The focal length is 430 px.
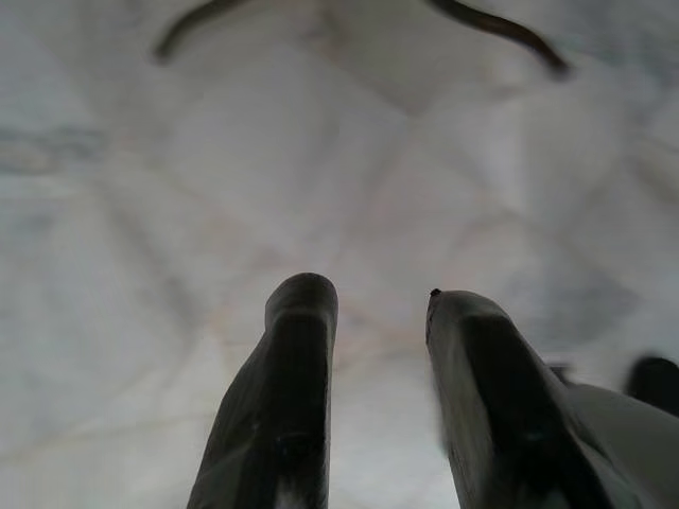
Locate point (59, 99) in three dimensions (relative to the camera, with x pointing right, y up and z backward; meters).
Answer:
(-0.493, 0.271, -0.739)

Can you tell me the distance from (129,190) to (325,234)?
0.344 m

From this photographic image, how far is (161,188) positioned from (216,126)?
13.7 centimetres

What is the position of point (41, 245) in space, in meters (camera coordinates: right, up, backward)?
(-0.506, 0.016, -0.714)

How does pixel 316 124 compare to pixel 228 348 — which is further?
pixel 316 124

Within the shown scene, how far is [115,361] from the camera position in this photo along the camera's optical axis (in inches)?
26.17

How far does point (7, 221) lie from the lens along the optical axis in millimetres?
724

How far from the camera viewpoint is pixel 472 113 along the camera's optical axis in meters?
0.682

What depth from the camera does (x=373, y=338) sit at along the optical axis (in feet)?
1.960

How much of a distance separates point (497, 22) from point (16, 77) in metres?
0.800

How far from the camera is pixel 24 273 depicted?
711 millimetres

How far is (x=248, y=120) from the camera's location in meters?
0.712

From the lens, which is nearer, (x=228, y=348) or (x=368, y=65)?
(x=228, y=348)

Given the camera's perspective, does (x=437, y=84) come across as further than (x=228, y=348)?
Yes

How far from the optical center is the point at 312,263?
62.9 cm

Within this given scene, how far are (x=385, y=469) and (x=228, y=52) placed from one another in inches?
27.48

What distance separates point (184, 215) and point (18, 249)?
0.296m

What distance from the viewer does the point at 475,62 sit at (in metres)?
0.694

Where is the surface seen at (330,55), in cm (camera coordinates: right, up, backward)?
(-2.2, 33.4, -71.7)

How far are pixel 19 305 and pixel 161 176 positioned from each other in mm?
319

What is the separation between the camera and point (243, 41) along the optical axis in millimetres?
724
